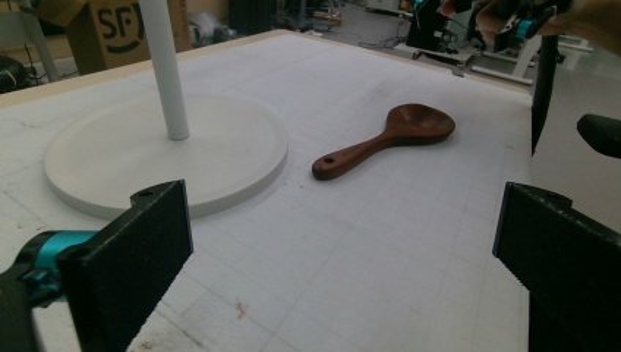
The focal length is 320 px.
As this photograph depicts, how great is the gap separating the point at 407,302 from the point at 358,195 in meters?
0.105

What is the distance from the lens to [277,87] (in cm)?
47.3

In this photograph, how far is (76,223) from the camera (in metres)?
0.217

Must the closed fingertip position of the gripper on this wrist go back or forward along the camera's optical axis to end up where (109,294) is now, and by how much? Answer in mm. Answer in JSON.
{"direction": "back", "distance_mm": 54}

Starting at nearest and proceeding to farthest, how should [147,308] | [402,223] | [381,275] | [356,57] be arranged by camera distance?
[147,308]
[381,275]
[402,223]
[356,57]

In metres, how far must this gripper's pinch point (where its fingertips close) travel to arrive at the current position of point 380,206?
0.164

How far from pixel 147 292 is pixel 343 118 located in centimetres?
36.0

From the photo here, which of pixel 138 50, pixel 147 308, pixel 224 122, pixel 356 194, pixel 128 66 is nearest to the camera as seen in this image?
pixel 147 308

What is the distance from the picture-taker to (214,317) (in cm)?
17.3

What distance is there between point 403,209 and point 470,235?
0.055 metres

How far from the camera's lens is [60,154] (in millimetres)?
262

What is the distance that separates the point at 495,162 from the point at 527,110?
22.8cm

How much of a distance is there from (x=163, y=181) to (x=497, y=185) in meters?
0.308

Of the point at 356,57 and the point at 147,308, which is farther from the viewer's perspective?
the point at 356,57

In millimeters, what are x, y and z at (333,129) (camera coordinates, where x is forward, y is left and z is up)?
(377, -27, 55)

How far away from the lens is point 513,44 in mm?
313

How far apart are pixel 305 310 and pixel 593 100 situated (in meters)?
3.445

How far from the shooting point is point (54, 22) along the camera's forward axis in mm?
1295

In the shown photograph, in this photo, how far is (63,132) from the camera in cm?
29.0

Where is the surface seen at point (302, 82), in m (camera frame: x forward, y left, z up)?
(0.499, 0.013, 0.146)

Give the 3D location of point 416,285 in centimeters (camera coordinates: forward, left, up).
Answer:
(20.6, -6.9, -7.1)

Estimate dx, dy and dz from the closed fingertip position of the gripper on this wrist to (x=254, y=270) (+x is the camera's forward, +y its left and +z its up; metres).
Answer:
(0.088, 0.046, -0.052)

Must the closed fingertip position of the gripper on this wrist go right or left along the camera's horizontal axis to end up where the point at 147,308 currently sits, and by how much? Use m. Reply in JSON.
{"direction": "left", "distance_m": 0.047}

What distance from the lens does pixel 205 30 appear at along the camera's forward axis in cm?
220.8

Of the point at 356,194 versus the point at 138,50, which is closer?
the point at 356,194

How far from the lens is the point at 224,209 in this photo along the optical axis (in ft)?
0.798

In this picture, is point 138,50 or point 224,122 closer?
point 224,122
